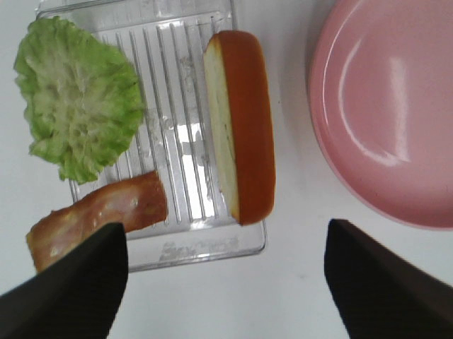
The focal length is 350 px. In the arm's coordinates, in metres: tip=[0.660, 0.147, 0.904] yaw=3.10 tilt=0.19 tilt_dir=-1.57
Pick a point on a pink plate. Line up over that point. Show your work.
Pink plate: at (381, 78)
Spot straight below the gripper: (224, 200)
Gap right in the image ≈ 0.123 m
Gap up in the image ≈ 0.066 m
Image right, in the arm's axes = (cos(yaw), sin(yaw)) = (cos(3.10), sin(3.10)) = (-0.999, 0.042)
Image up, in the arm's axes = (-sin(yaw), cos(yaw)) = (-0.042, -0.999)
Move = gap right × image right + gap up × image up = 0.123 × (-0.999, 0.042) + 0.066 × (-0.042, -0.999) = (-0.126, -0.061) m
Target = tip + move = (0.660, 0.147) + (-0.126, -0.061) = (0.534, 0.086) m
Length of the move = √((-0.126)² + (-0.061)²) = 0.140 m
Already lined up (within 0.02 m)? 0.140 ≥ 0.02, so no
